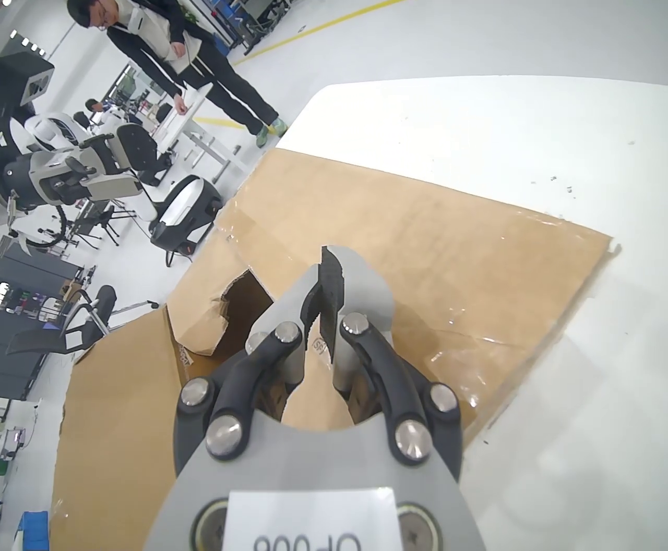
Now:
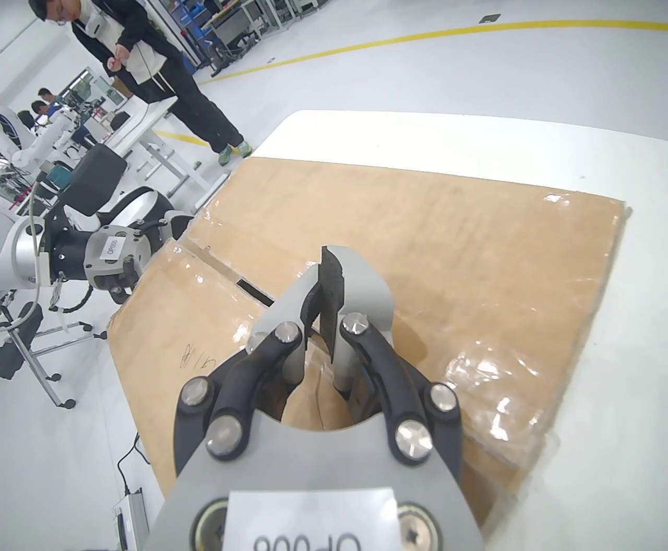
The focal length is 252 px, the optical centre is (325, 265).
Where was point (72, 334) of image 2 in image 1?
[142, 311]
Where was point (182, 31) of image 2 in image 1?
[212, 11]
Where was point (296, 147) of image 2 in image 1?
[323, 127]
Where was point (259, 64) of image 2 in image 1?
[289, 35]
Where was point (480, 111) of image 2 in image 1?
[534, 61]
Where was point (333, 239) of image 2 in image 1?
[334, 237]
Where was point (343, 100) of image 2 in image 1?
[377, 63]
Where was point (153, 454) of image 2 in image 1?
hidden
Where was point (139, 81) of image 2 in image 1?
[178, 70]
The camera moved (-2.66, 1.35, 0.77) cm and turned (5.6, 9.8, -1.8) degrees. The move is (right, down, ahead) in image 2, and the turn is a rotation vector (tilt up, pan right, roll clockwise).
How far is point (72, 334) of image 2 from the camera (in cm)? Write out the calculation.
Same point in image 1: (142, 311)
Lens distortion: too large to triangulate
Depth: about 187.0 cm
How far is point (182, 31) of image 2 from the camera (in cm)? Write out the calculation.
Same point in image 1: (212, 11)
Lens distortion: too large to triangulate
Depth: about 441.9 cm
